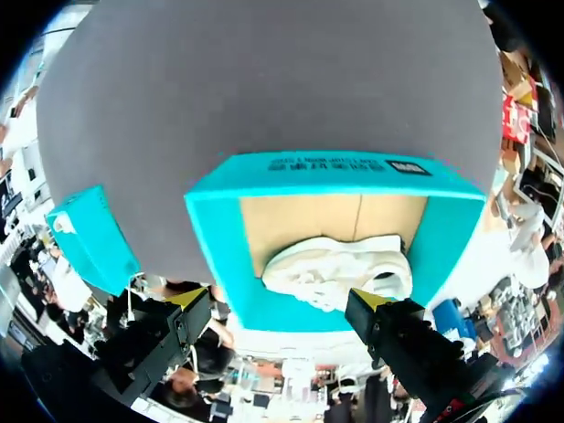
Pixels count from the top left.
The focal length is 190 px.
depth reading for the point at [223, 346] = 1027 mm
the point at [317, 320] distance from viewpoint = 326 mm
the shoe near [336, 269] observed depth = 299 mm
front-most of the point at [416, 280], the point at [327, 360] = The point at [416, 280]
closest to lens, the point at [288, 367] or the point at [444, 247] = The point at [444, 247]
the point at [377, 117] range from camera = 243 mm
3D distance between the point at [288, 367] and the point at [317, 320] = 3917 mm
